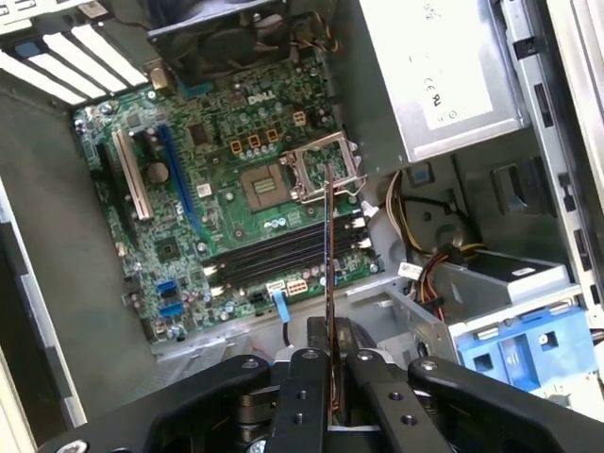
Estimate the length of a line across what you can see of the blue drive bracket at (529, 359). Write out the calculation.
Real size ≈ 4.4 cm
Opposite edges: (516, 318), (538, 387)
Size in the image = sqrt((538 - 516)^2 + (387 - 318)^2) = 72 px
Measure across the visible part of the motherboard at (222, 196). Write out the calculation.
Real size ≈ 25.0 cm
Opposite edges: (110, 228), (359, 157)
Size in the image = sqrt((359 - 110)^2 + (228 - 157)^2) = 259 px
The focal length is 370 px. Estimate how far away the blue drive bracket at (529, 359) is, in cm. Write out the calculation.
Depth = focal length * real size / size in the image = 370 * 4.4 / 72 = 22.6 cm
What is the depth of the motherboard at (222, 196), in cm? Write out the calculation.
Depth = focal length * real size / size in the image = 370 * 25.0 / 259 = 35.7 cm
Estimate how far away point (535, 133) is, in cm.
22.7
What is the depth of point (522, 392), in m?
0.094
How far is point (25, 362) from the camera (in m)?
0.207
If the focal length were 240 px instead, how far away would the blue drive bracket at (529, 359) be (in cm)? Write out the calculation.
Depth = focal length * real size / size in the image = 240 * 4.4 / 72 = 14.7 cm
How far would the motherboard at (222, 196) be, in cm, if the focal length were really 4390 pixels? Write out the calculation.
Depth = focal length * real size / size in the image = 4390 * 25.0 / 259 = 423.7 cm
